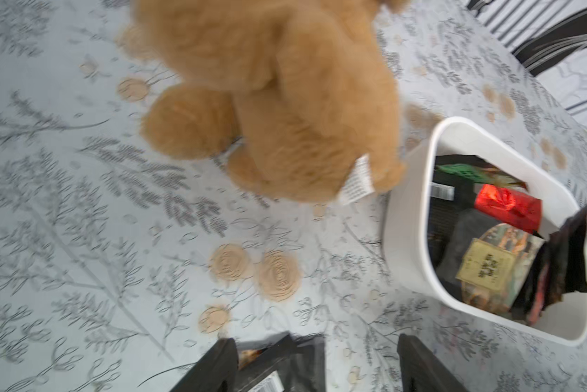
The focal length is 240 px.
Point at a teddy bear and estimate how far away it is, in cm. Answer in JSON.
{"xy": [282, 90], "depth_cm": 11.0}
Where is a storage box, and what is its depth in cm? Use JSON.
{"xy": [406, 234], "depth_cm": 19.6}
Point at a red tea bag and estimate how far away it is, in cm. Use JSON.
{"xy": [507, 204], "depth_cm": 25.4}
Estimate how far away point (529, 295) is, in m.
0.228
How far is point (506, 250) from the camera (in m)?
0.217
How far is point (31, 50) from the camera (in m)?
0.160
